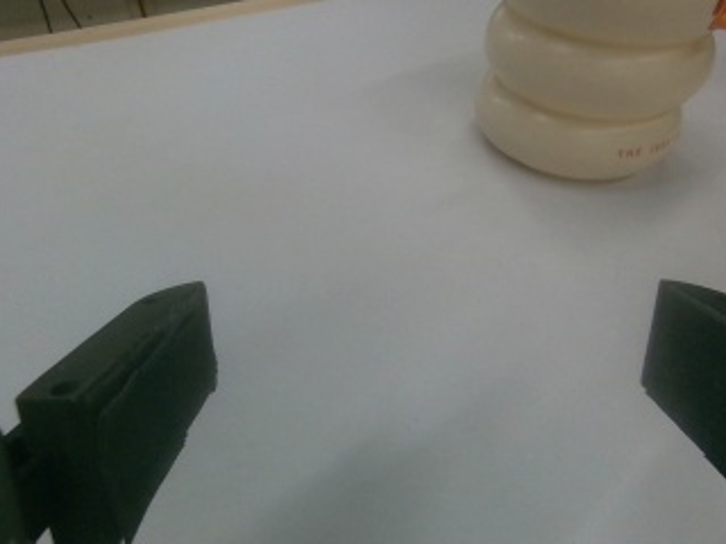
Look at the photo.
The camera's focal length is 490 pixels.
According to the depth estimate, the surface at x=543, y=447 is 6 inches from the camera.
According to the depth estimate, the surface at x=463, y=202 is 9 inches from the camera.
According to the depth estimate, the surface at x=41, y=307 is 7 inches from the camera.
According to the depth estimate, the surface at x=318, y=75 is 12 inches from the camera.
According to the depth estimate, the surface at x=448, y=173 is 10 inches from the camera.
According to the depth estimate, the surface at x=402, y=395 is 6 inches from the camera.
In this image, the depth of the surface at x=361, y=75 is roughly 13 inches.
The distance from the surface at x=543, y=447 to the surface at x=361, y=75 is 10 inches.
